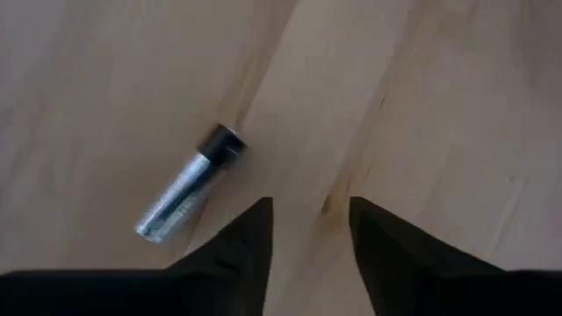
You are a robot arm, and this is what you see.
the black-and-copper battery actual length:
5 cm.
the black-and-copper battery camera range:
11 cm.
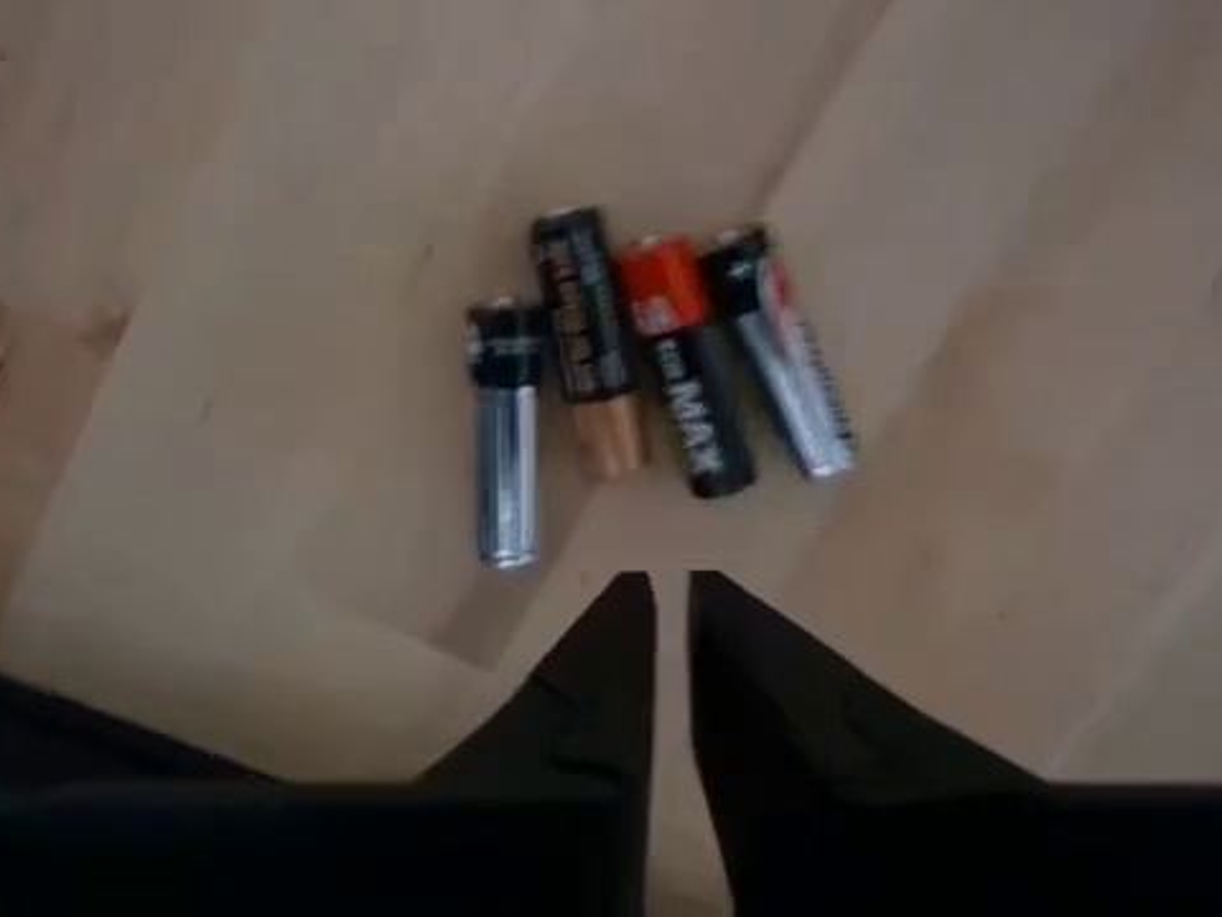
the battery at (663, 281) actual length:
5 cm.
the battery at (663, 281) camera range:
15 cm.
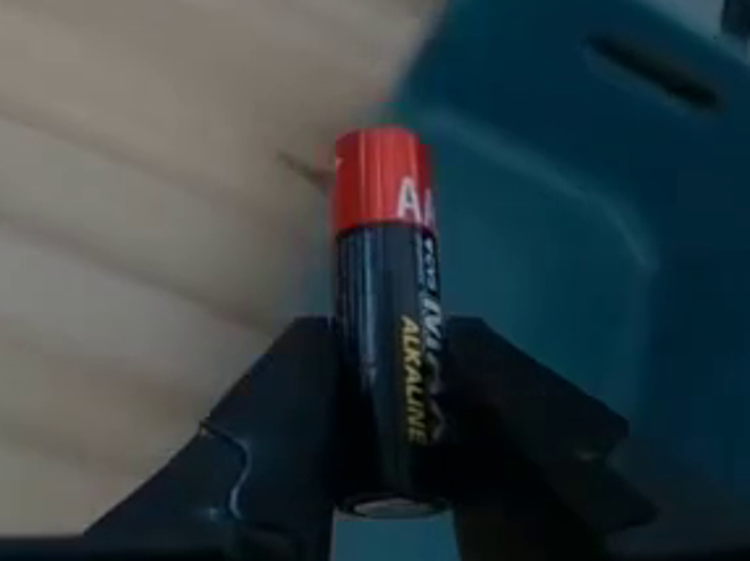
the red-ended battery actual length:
5 cm.
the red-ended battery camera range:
10 cm.
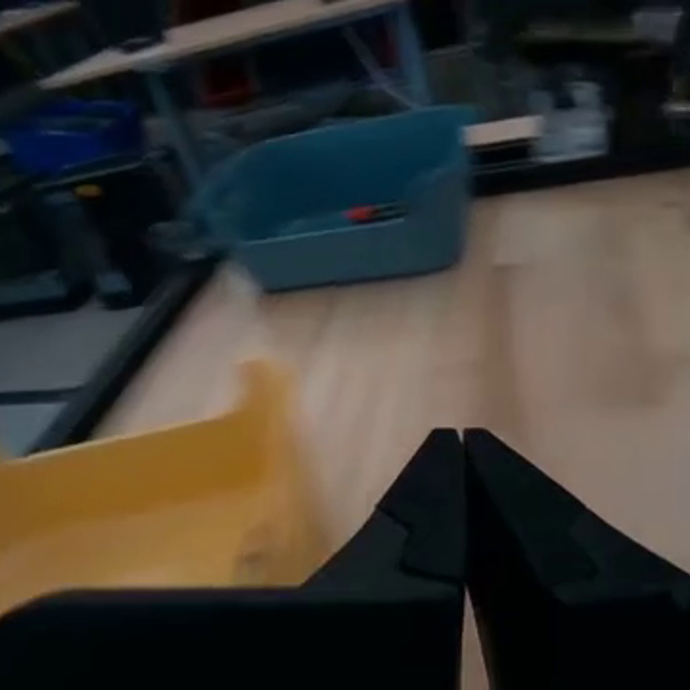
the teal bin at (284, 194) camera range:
55 cm.
